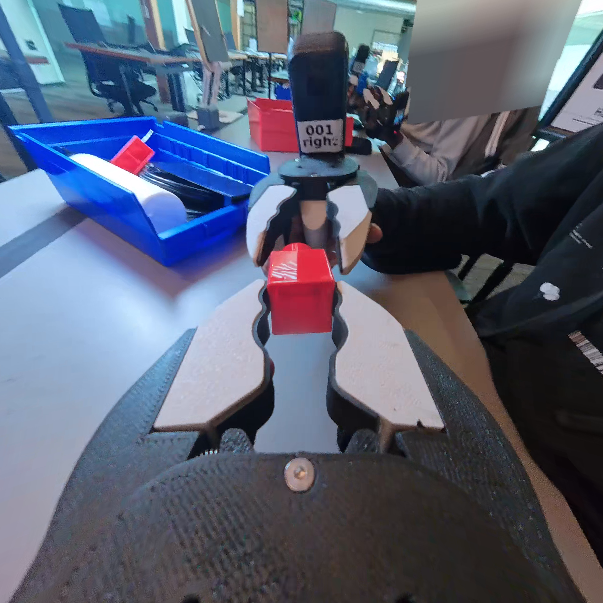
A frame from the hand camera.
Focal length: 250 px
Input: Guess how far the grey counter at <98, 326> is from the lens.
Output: 25.6 cm
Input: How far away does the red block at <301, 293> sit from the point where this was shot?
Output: 11.8 cm
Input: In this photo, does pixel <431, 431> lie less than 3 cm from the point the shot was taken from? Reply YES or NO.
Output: NO
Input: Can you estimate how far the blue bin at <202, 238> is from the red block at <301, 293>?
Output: 27.2 cm
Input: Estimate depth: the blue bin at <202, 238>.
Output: 34.1 cm
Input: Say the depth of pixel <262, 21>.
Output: 177.1 cm
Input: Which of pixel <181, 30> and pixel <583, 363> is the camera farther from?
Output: Pixel <181, 30>
